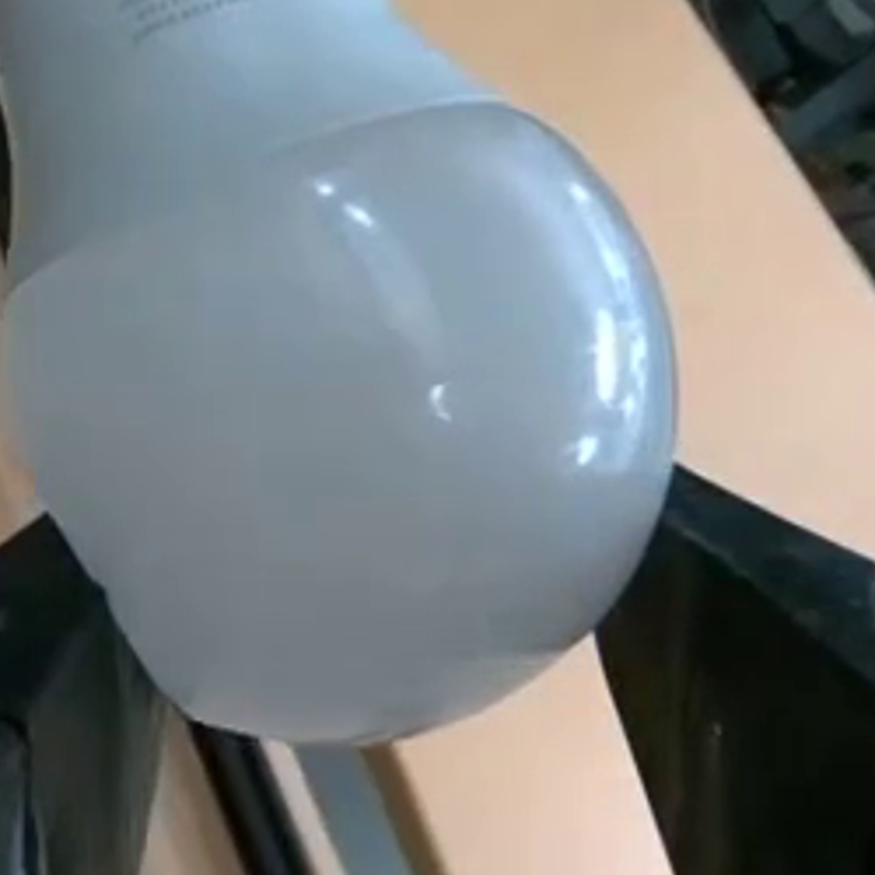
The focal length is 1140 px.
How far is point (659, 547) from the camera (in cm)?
8.5
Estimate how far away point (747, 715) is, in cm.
7.3
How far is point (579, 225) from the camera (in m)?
0.09
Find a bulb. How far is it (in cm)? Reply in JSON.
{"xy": [341, 337], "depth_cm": 7.8}
